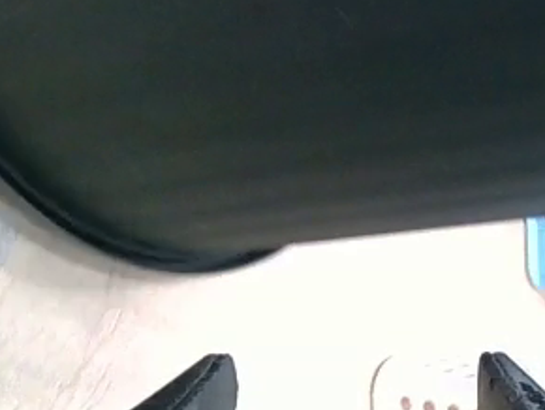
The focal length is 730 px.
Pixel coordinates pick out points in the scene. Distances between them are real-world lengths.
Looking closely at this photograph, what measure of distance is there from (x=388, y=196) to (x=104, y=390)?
0.17m

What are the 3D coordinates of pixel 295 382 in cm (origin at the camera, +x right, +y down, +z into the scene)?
(1.2, 8.9, 36.7)

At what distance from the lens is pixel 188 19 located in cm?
19.0

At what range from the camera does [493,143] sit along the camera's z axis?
16.3cm

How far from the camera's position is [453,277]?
44.7cm

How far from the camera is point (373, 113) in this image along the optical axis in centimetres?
17.4

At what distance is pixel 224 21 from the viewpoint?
0.18m

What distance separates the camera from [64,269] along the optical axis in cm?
29.8

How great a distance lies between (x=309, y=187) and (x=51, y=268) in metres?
0.13

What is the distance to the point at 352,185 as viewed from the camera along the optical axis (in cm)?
19.4

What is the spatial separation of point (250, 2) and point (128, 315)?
0.17 meters

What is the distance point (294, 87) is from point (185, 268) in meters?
0.16

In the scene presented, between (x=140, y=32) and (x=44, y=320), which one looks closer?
(x=140, y=32)

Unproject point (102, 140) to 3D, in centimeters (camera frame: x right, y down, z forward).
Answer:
(-5.1, -1.9, 23.6)

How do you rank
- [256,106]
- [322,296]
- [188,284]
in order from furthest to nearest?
[322,296] > [188,284] > [256,106]

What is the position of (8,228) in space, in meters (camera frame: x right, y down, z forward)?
(-0.095, 0.009, 0.286)

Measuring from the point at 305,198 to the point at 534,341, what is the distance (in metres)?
0.32

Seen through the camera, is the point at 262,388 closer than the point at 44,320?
No

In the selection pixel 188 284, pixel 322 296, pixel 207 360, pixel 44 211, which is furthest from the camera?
pixel 322 296

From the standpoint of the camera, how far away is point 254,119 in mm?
196

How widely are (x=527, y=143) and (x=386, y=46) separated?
0.125 ft

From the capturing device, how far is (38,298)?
0.29 m

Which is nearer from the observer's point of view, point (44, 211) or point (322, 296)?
point (44, 211)
